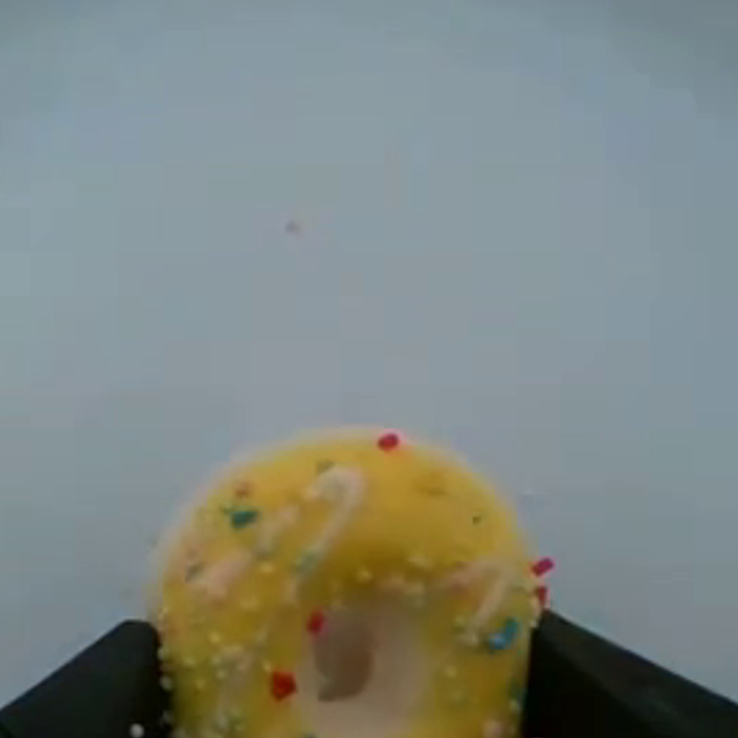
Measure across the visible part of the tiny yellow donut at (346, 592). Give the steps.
Physical span ≈ 3.7 cm
Opposite edges: (157, 627), (523, 688)
Span in pixels = √((523 - 157)² + (688 - 627)²) = 371 px
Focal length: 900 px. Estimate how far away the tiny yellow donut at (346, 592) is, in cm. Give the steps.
Distance from the camera = focal length · physical span / span in pixels = 900 · 3.7 / 371 = 9.0 cm
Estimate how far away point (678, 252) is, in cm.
12.7
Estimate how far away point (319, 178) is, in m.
0.135
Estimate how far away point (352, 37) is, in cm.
13.9
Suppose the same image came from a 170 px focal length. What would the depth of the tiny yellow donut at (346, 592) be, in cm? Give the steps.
Distance from the camera = focal length · physical span / span in pixels = 170 · 3.7 / 371 = 1.7 cm
